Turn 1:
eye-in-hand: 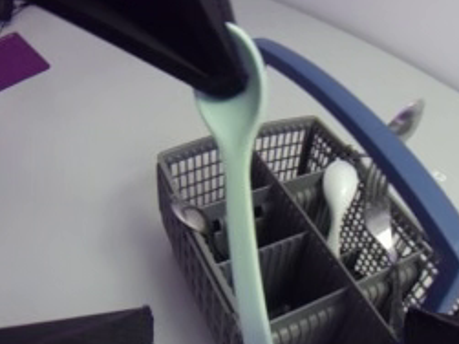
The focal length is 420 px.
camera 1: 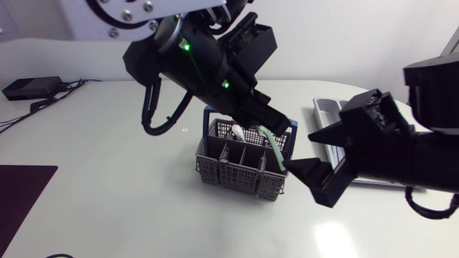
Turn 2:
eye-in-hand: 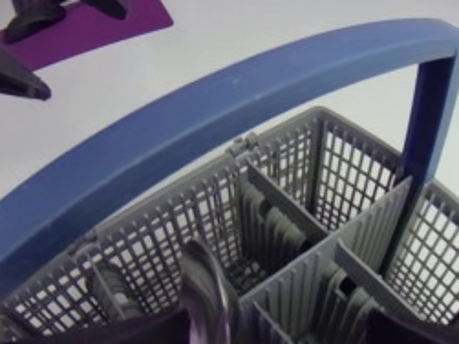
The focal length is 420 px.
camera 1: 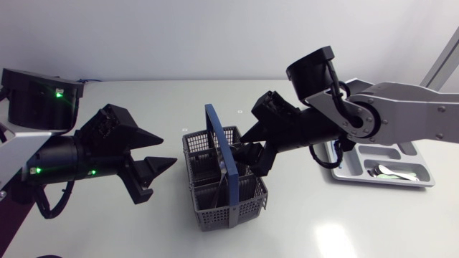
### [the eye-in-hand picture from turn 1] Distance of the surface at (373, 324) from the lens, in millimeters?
228

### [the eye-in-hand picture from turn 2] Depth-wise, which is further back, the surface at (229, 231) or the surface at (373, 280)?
surface at (229, 231)

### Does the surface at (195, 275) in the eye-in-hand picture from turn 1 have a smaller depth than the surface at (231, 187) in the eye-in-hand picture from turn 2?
no

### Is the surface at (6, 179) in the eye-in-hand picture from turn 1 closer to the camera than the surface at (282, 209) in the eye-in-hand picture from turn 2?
no

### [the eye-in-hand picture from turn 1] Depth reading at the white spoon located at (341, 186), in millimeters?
320

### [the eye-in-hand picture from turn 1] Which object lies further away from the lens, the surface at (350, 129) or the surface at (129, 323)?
surface at (350, 129)

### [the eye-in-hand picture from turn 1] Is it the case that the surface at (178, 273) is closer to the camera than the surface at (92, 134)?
yes

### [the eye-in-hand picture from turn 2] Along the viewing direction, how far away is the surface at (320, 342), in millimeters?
242

